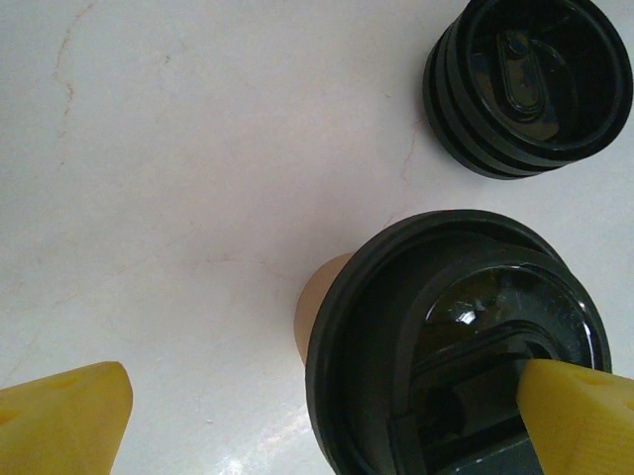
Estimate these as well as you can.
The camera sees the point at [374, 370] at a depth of 85 mm.
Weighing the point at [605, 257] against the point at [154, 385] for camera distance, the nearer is the point at [154, 385].
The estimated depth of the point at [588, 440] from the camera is 71 mm.
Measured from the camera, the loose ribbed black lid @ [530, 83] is 191 mm away.
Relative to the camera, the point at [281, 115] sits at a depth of 188 mm.
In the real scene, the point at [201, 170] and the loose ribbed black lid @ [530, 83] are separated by 165 mm, point to point.
